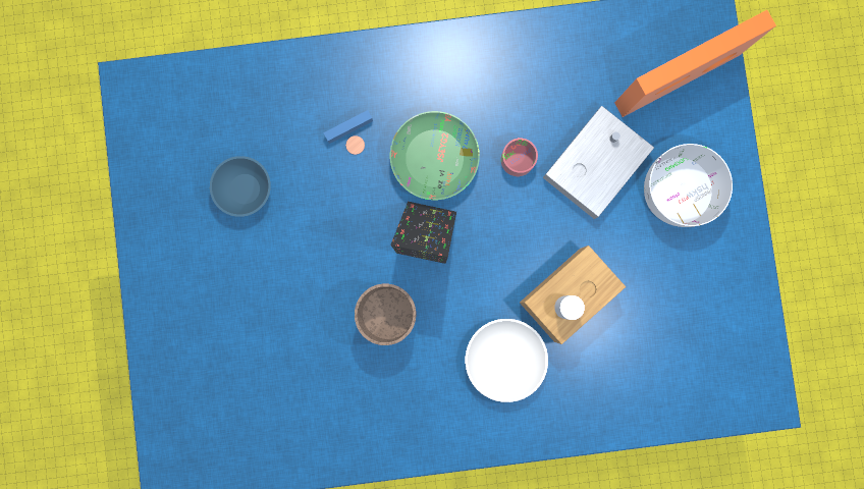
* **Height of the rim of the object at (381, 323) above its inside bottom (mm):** 67
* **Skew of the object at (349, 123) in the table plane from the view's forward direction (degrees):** 62
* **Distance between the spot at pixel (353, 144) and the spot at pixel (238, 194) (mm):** 170
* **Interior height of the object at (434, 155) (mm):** 23
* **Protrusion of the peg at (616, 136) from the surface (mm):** 17
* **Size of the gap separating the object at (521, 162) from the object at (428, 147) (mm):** 31
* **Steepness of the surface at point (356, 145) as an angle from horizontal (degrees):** 0
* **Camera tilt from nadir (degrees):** 4
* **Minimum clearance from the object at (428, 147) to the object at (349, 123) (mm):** 41
